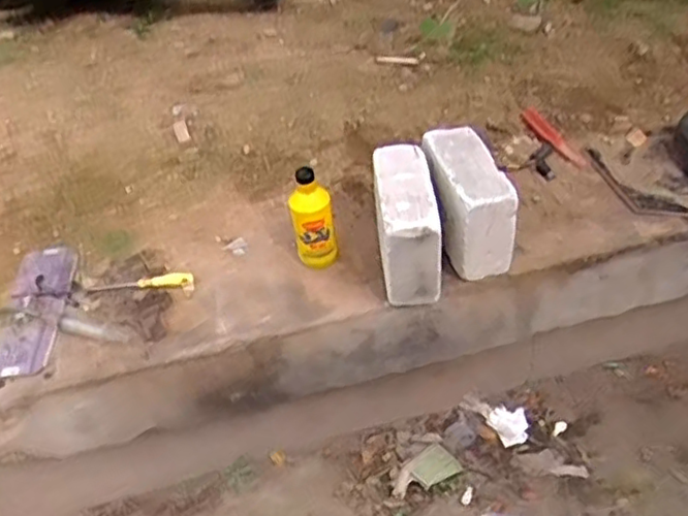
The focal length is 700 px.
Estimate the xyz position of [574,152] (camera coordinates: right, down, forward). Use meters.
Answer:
(0.490, -0.225, 1.492)

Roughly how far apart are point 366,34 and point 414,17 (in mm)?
160

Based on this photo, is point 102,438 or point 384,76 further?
point 384,76

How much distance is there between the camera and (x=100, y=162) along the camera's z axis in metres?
1.51

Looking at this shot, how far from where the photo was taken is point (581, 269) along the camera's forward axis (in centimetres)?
136.4

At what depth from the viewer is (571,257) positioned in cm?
137.3

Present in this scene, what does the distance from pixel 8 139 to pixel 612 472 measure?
148.6 centimetres

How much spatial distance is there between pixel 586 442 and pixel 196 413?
2.804 feet

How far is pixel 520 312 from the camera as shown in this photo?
142.5cm

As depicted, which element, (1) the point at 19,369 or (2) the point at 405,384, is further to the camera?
(2) the point at 405,384

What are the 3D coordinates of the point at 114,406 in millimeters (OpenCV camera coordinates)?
(-416, 268, 1273)

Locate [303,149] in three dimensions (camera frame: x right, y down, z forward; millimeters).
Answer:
(-90, -239, 1543)

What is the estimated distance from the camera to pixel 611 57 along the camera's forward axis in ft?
5.04

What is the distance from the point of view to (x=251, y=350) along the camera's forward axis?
4.305 feet

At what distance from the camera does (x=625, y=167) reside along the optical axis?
143.7 centimetres

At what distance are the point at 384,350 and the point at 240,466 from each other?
1.580ft

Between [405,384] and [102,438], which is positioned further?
[405,384]

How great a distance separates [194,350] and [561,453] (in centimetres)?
84.9

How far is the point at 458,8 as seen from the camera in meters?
1.71

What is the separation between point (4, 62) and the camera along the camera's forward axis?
1.75 metres

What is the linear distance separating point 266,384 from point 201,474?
373 mm
